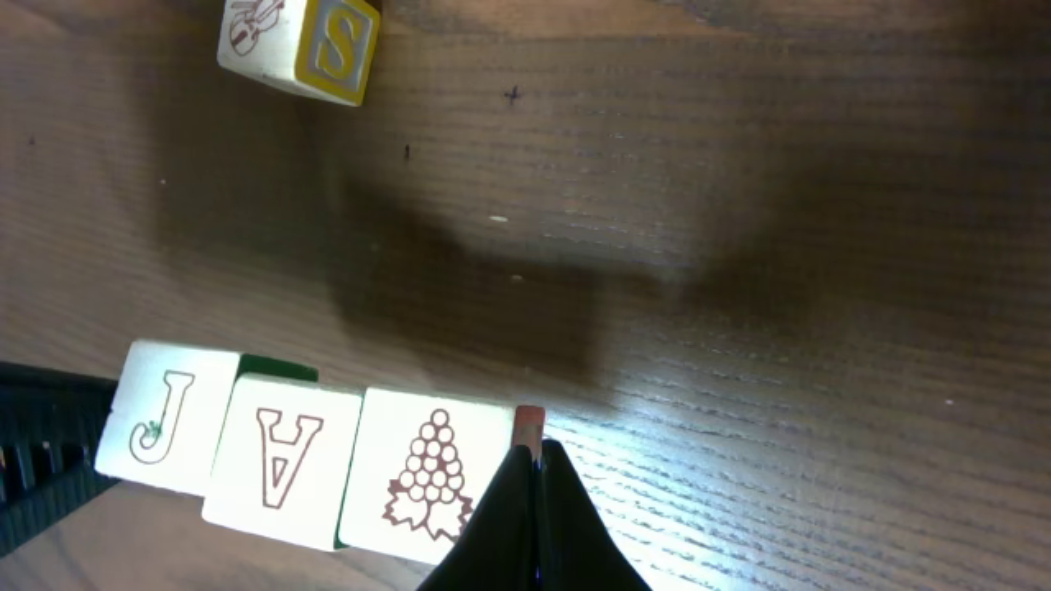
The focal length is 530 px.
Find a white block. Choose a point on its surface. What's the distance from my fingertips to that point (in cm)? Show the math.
Where the fingertips would meet: pixel (519, 489), depth ≈ 9.5 cm
White block: pixel (432, 445), depth ≈ 9.5 cm
Forward = object depth − fingertip depth = 9.5 − 9.5 = 0.0 cm
Right of the fingertips ≈ -1.6 cm
Down from the fingertips ≈ -0.8 cm
Total distance = √(forward² + right² + down²) = √(0.0² + (-1.6)² + (-0.8)²) = 1.8 cm
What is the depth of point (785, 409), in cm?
12.8
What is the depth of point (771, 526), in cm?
13.1
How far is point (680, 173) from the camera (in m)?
0.135
